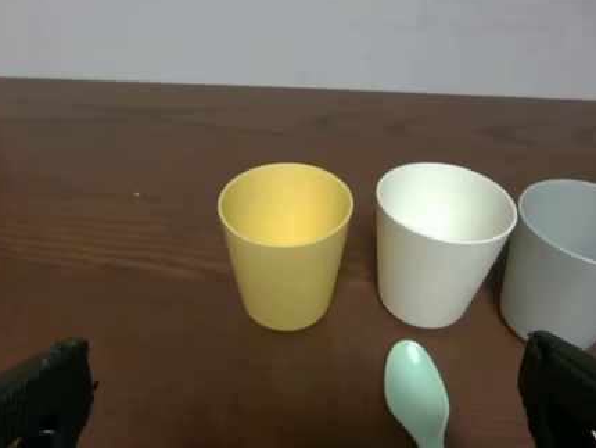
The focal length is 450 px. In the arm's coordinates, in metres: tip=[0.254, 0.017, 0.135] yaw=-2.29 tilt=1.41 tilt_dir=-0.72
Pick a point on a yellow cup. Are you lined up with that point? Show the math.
Yellow cup: pixel (286, 200)
Where the gripper would land if lowered straight down: below the image
Gap right in the image ≈ -0.004 m
Gap up in the image ≈ 0.180 m
Image right, in the arm's axes = (cos(yaw), sin(yaw)) = (cos(-2.29), sin(-2.29)) = (-0.659, -0.752)
Image up, in the arm's axes = (-sin(yaw), cos(yaw)) = (0.752, -0.659)
Move = gap right × image right + gap up × image up = -0.004 × (-0.659, -0.752) + 0.180 × (0.752, -0.659) = (0.138, -0.116) m
Goal = tip + move = (0.254, 0.017) + (0.138, -0.116) = (0.392, -0.099) m
Length of the move = √(0.138² + (-0.116)²) = 0.180 m
Lined up (within 0.02 m)? 0.180 ≥ 0.02, so no
